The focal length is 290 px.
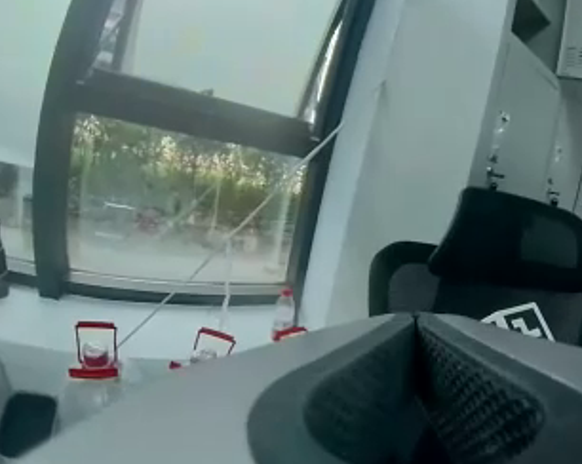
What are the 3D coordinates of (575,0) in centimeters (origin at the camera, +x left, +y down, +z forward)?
(-72.6, -64.2, 36.2)

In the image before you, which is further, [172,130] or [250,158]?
[250,158]

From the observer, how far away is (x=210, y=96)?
0.97 m

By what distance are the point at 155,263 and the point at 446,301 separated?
1107 millimetres

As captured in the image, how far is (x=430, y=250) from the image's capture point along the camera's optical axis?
47.4 cm

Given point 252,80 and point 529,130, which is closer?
point 529,130

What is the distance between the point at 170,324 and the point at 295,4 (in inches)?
50.81

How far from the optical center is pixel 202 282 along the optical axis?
128.2cm

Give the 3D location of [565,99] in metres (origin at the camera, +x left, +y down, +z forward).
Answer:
(-0.726, -0.352, 0.485)

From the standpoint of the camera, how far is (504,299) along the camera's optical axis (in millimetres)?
440

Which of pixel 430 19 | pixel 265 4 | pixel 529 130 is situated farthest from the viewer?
pixel 265 4

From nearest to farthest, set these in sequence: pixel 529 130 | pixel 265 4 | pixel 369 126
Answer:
pixel 529 130
pixel 369 126
pixel 265 4

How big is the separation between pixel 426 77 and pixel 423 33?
16.0cm

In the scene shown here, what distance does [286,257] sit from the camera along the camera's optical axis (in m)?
1.38

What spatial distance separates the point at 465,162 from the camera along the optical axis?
1.551 ft

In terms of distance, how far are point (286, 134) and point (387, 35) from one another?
0.51m

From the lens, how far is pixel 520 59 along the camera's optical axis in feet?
1.32

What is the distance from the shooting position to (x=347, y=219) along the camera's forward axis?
0.94m

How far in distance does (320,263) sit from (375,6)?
1.04 metres

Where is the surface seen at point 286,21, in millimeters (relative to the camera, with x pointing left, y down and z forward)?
(81, -815, 1008)

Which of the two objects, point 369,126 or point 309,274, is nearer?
point 369,126

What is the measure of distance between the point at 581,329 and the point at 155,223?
1.36m

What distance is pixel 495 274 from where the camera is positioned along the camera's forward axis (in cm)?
42.9
